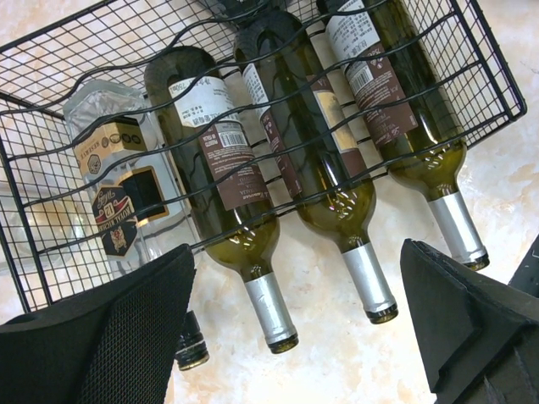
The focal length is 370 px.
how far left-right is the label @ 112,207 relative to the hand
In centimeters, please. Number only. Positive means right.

-17.0

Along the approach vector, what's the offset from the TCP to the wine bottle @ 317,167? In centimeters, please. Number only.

14.3

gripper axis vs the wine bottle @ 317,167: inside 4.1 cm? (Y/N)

N

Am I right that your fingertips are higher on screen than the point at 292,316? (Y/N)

Y

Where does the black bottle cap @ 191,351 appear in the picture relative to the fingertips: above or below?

below

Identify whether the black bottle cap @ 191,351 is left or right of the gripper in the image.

left

